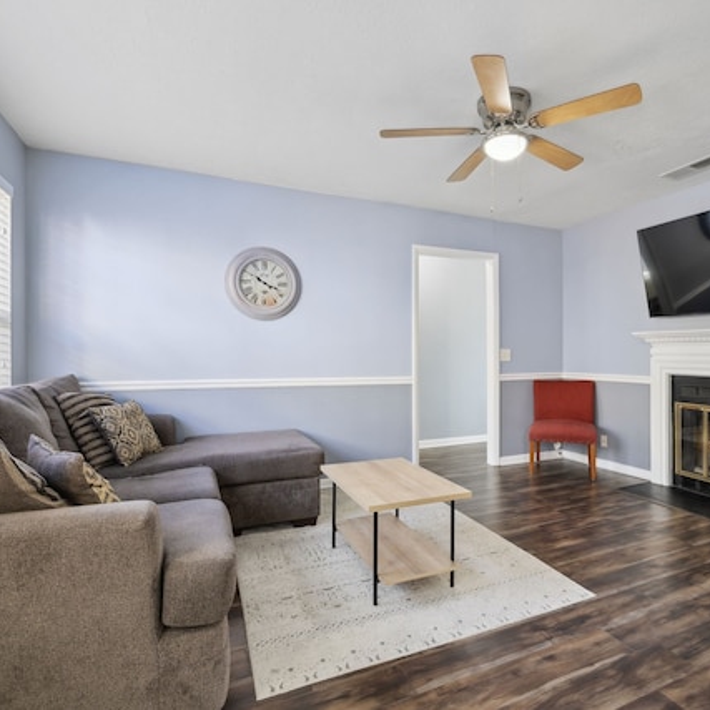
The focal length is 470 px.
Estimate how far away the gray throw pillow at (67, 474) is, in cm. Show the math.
Endpoints: (31, 434), (103, 503)
True size ≈ 33.1 cm
Size in the image = √((103 − 31)² + (503 − 434)²) = 100 px
Depth = focal length × true size ÷ size in the image = 470 × 33.1 ÷ 100 = 155.6 cm
